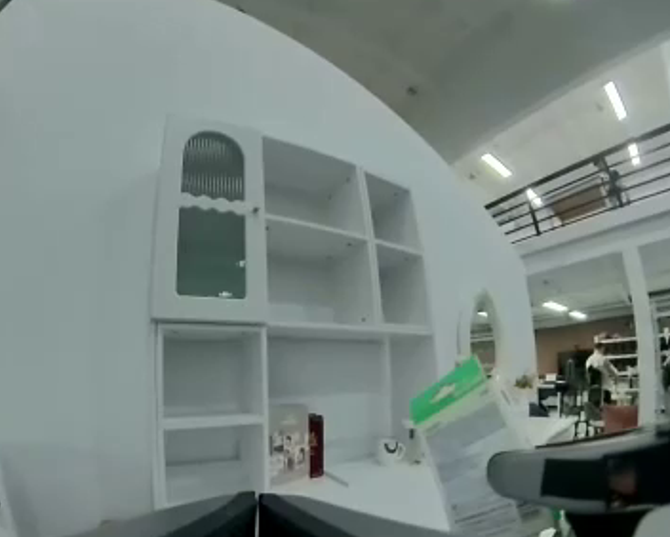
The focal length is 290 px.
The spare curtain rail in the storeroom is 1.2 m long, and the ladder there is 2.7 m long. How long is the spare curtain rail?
The spare curtain rail is 1.2 m long.

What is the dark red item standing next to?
It is standing next to a pale box or card with pictures on it.

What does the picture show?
A white shelving unit with a glass-fronted cabinet stands against a white wall, with a green and clear package held up in front and a large open indoor space with a railed upper level to the right.

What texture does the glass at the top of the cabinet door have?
Ribbed

How far into the scene is point (145, 136), counting from the camera? Answer in cm. Number only.
100.1

